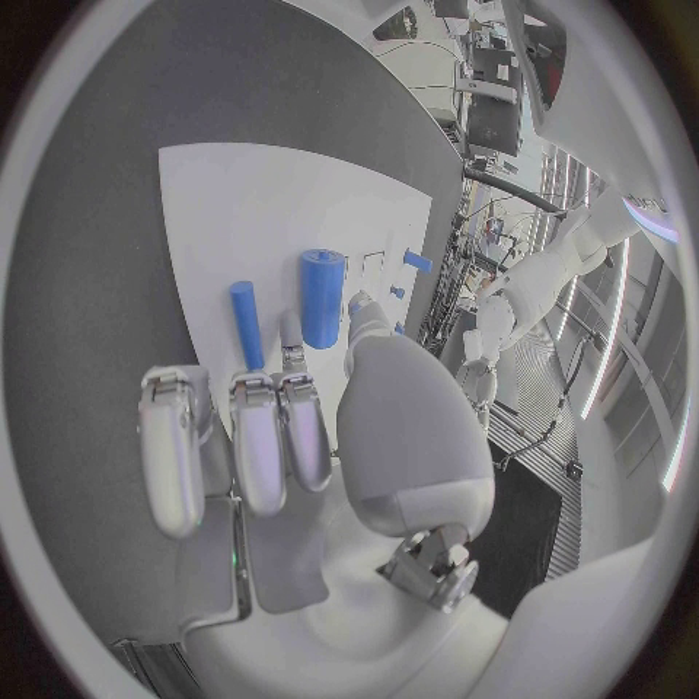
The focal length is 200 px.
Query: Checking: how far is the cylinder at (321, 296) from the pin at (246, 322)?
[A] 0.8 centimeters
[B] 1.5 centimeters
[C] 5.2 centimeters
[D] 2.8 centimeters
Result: C
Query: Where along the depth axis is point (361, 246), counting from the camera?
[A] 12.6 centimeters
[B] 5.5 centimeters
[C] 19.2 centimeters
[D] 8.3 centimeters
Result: C
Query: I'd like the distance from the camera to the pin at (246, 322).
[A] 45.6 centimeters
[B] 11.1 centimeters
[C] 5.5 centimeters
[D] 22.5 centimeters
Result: B
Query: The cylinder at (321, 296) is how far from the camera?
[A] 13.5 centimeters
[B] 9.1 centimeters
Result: A
